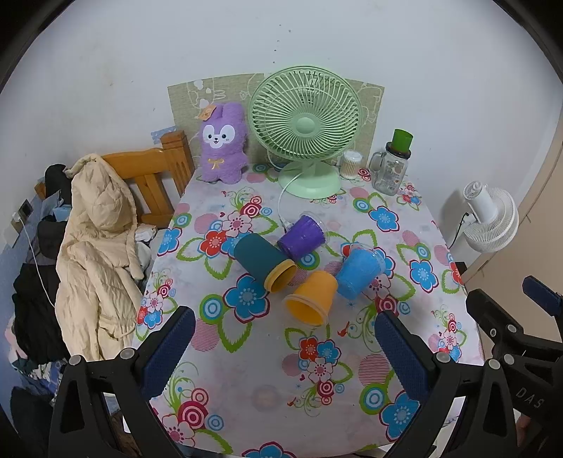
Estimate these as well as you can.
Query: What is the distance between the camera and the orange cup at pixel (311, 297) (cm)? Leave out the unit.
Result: 30.4
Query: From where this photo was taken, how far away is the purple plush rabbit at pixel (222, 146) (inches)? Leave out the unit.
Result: 19.8
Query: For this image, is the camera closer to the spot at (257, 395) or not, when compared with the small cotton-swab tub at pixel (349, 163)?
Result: yep
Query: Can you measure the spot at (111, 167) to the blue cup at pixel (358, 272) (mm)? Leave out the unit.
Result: 820
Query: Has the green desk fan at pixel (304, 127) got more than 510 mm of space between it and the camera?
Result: nope
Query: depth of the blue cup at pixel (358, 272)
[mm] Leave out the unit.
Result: 347
